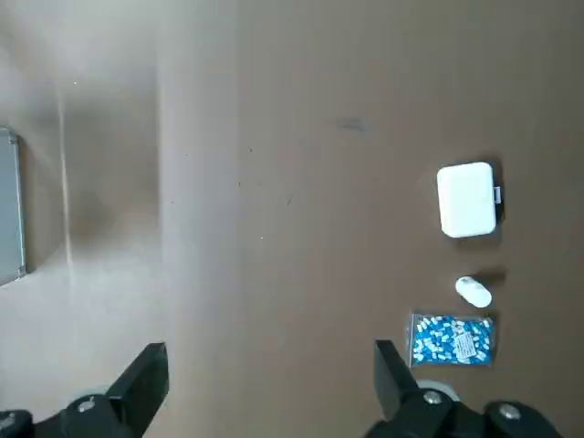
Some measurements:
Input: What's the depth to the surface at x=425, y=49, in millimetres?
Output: 524 mm
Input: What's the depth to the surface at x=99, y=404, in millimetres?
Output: 96 mm
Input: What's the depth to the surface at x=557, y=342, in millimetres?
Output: 578 mm
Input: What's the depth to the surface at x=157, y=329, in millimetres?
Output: 608 mm
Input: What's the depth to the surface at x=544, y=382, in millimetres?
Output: 588 mm
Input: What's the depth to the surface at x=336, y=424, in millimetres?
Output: 616 mm
